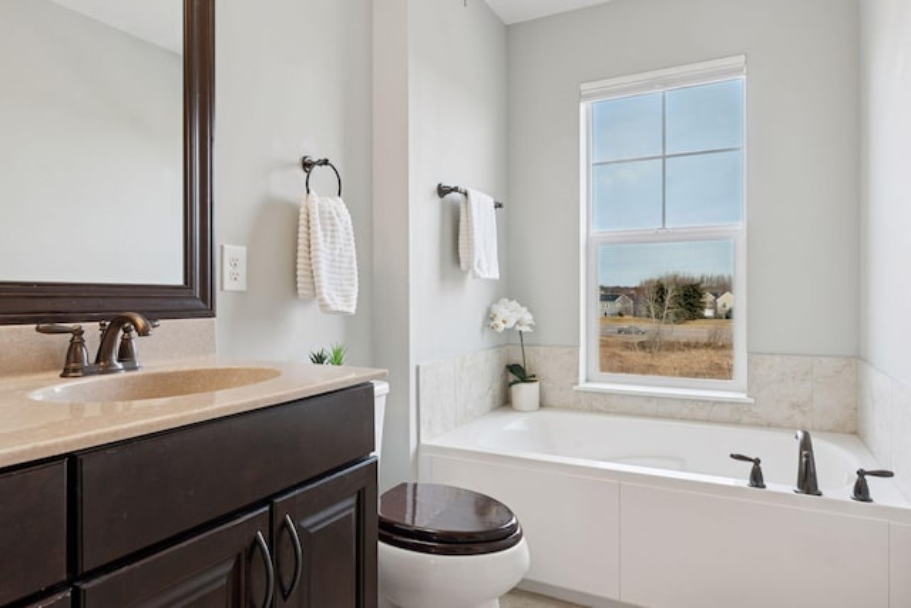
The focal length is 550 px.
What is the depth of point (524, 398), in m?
2.90
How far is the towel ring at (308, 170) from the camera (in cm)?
184.4
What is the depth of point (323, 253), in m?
1.76
